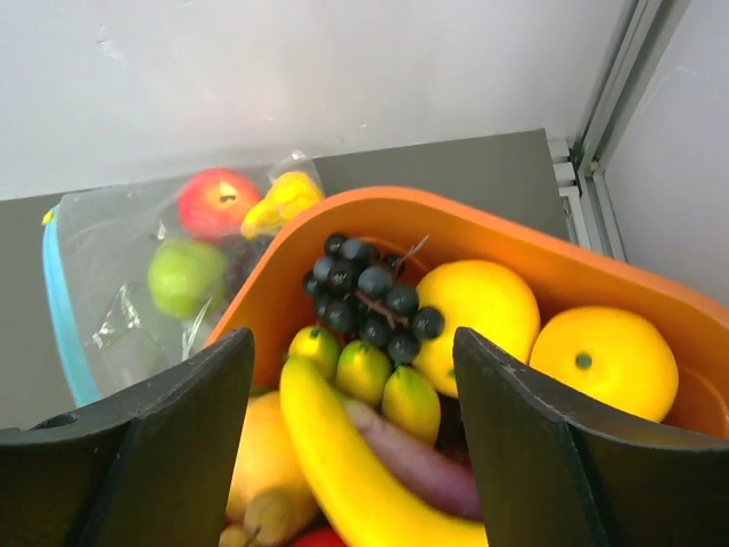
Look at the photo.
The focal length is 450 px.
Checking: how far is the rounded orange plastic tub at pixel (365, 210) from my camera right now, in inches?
Depth: 10.6 in.
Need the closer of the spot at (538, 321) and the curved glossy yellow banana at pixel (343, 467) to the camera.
The curved glossy yellow banana at pixel (343, 467) is closer.
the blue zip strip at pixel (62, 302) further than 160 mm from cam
yes
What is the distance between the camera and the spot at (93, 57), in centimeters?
Around 37.8 cm.
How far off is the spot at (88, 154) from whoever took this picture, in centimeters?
Estimated at 49.2 cm.
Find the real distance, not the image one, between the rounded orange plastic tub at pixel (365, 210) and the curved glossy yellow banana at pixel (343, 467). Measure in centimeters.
roughly 14.4 cm
